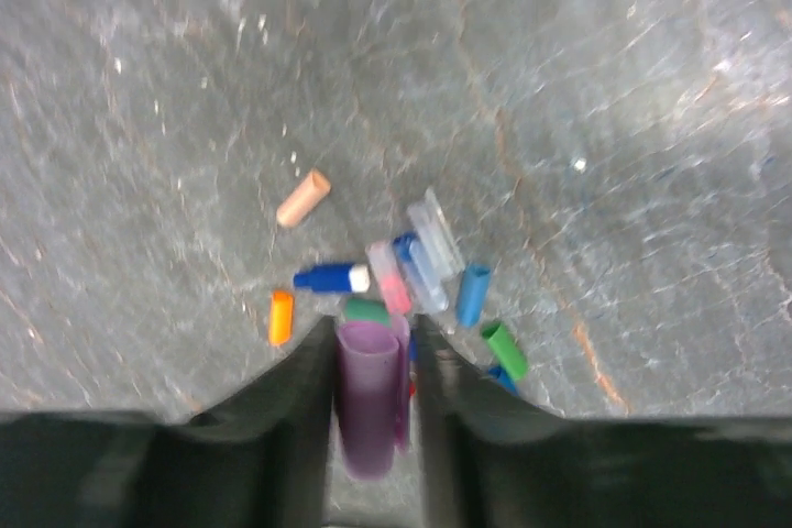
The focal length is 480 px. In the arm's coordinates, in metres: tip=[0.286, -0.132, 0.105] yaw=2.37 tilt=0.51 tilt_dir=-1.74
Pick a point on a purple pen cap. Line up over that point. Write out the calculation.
Purple pen cap: at (367, 396)
Going straight down, the gripper lands at: (432, 224)
Offset right in the picture ≈ 0.008 m, ignoring height (the point only appears left of the landing spot because of the viewpoint)
Offset up in the picture ≈ -0.001 m
Picture right, in the arm's axes = (cos(yaw), sin(yaw)) = (cos(2.37), sin(2.37)) = (-0.717, 0.697)
Picture up, in the arm's axes = (-sin(yaw), cos(yaw)) = (-0.697, -0.717)
Move = offset right × picture right + offset up × picture up = 0.008 × (-0.717, 0.697) + (-0.001) × (-0.697, -0.717) = (-0.005, 0.006) m
Goal = tip + move = (0.286, -0.132) + (-0.005, 0.006) = (0.281, -0.126) m
Distance to move = √((-0.005)² + 0.006²) = 0.008 m
Already lined up (within 0.02 m)? 0.008 < 0.02, so yes
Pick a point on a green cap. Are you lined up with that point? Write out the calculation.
Green cap: at (504, 351)
Going straight down, the gripper lands at: (432, 224)
Offset right in the picture ≈ 0.040 m
Offset up in the picture ≈ -0.064 m
Picture right, in the arm's axes = (cos(yaw), sin(yaw)) = (cos(2.37), sin(2.37)) = (-0.717, 0.697)
Picture up, in the arm's axes = (-sin(yaw), cos(yaw)) = (-0.697, -0.717)
Move = offset right × picture right + offset up × picture up = 0.040 × (-0.717, 0.697) + (-0.064) × (-0.697, -0.717) = (0.016, 0.074) m
Goal = tip + move = (0.286, -0.132) + (0.016, 0.074) = (0.302, -0.058) m
Distance to move = √(0.016² + 0.074²) = 0.076 m
Lined up (within 0.02 m)? 0.076 ≥ 0.02, so no
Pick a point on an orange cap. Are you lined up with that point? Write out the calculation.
Orange cap: at (282, 317)
Going straight down, the gripper lands at: (432, 224)
Offset right in the picture ≈ -0.085 m
Offset up in the picture ≈ -0.066 m
Picture right, in the arm's axes = (cos(yaw), sin(yaw)) = (cos(2.37), sin(2.37)) = (-0.717, 0.697)
Picture up, in the arm's axes = (-sin(yaw), cos(yaw)) = (-0.697, -0.717)
Move = offset right × picture right + offset up × picture up = -0.085 × (-0.717, 0.697) + (-0.066) × (-0.697, -0.717) = (0.107, -0.012) m
Goal = tip + move = (0.286, -0.132) + (0.107, -0.012) = (0.393, -0.144) m
Distance to move = √(0.107² + (-0.012)²) = 0.108 m
Lined up (within 0.02 m)? 0.108 ≥ 0.02, so no
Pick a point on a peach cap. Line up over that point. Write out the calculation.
Peach cap: at (304, 198)
Going straight down, the gripper lands at: (432, 224)
Offset right in the picture ≈ -0.064 m
Offset up in the picture ≈ 0.008 m
Picture right, in the arm's axes = (cos(yaw), sin(yaw)) = (cos(2.37), sin(2.37)) = (-0.717, 0.697)
Picture up, in the arm's axes = (-sin(yaw), cos(yaw)) = (-0.697, -0.717)
Move = offset right × picture right + offset up × picture up = -0.064 × (-0.717, 0.697) + 0.008 × (-0.697, -0.717) = (0.040, -0.050) m
Goal = tip + move = (0.286, -0.132) + (0.040, -0.050) = (0.326, -0.182) m
Distance to move = √(0.040² + (-0.050)²) = 0.064 m
Already lined up (within 0.02 m)? 0.064 ≥ 0.02, so no
